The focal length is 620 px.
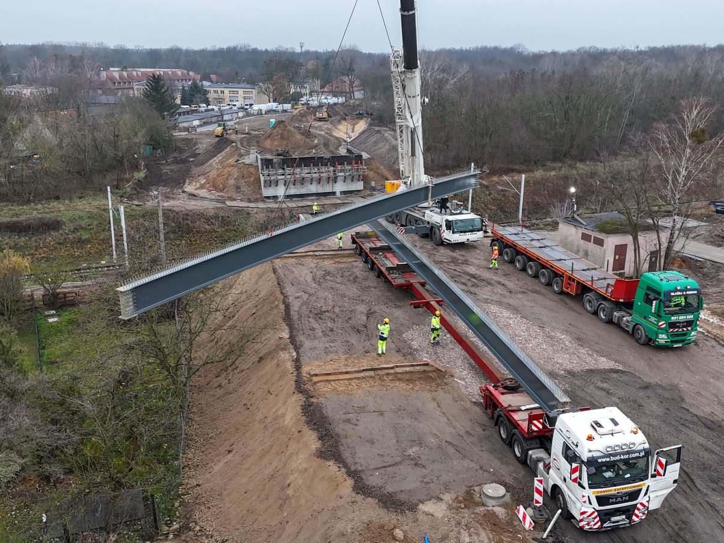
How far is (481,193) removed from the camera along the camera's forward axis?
48.3 meters

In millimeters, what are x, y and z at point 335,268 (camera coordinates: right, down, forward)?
(-1116, -115, 26570)

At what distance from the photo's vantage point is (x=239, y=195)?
145 feet

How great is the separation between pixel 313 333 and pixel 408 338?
10.1 ft

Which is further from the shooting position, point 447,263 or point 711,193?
point 711,193

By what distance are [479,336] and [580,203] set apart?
37.0 metres

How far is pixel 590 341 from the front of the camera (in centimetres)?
1994

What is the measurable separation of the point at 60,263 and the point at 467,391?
25.5 metres

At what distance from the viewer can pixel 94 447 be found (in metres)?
13.5

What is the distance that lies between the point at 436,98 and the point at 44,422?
155 feet

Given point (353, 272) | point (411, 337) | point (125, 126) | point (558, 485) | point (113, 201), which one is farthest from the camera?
point (125, 126)

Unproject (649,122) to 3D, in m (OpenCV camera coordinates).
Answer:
(29.02, -15.07, 62.77)

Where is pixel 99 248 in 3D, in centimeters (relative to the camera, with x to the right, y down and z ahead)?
(-1502, -133, 3575)

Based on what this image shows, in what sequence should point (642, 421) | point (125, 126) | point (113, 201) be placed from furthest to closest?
point (125, 126)
point (113, 201)
point (642, 421)

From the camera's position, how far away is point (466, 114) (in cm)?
5370

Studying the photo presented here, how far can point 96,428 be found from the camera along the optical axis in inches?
538

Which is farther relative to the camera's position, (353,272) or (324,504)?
(353,272)

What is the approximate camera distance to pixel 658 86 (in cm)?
6700

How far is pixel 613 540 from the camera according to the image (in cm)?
1128

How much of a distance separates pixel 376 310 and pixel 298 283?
13.4 feet

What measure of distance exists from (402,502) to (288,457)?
3.10 m

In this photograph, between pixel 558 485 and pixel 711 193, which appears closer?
pixel 558 485

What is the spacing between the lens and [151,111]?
5993cm
